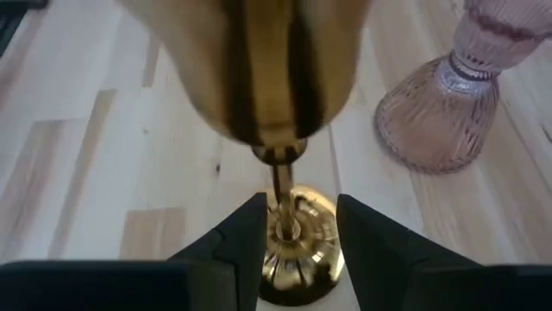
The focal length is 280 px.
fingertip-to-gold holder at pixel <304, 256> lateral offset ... 3 mm to the right
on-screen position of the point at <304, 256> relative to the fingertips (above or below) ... below
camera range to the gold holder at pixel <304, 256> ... 144 mm
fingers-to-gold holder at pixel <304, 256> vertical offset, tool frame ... 42 mm down
